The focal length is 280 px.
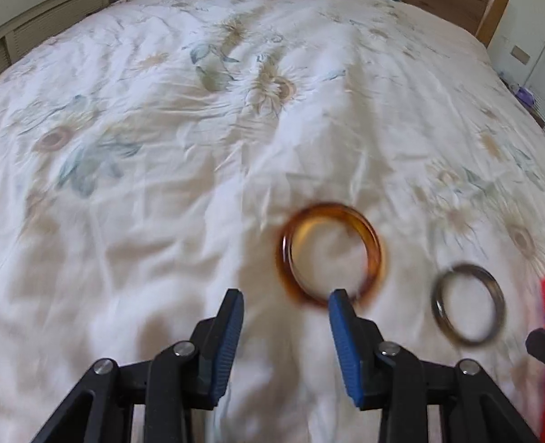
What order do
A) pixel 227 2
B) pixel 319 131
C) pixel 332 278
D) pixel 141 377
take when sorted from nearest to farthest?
1. pixel 141 377
2. pixel 332 278
3. pixel 319 131
4. pixel 227 2

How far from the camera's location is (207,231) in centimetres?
17.4

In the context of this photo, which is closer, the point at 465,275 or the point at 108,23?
the point at 465,275

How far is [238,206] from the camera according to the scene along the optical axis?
182 mm

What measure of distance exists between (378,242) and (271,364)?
0.367 ft

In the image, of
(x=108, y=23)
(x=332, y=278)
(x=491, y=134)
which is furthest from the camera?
(x=108, y=23)

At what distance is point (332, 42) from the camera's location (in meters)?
0.433

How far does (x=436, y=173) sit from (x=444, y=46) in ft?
3.016

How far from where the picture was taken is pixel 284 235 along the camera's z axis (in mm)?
181

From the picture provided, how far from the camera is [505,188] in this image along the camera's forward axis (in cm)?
27.2

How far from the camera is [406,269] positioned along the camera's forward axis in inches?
7.53

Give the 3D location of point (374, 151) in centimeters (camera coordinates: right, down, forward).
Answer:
(10.0, -6.9, 25.5)

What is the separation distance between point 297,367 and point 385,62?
515 mm

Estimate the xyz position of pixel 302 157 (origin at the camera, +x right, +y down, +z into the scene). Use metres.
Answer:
(0.023, -0.050, 0.210)

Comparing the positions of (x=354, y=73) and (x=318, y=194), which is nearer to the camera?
(x=318, y=194)

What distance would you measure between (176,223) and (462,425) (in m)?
0.179

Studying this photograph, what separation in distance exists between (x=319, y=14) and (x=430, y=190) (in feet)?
2.026

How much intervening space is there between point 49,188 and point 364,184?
10.25 inches

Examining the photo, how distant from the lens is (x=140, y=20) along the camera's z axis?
48.0 centimetres

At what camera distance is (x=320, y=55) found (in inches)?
15.20

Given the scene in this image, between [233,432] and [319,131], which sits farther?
[319,131]

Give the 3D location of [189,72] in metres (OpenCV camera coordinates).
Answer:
(-0.102, -0.180, 0.290)

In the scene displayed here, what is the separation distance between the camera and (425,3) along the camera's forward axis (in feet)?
3.224
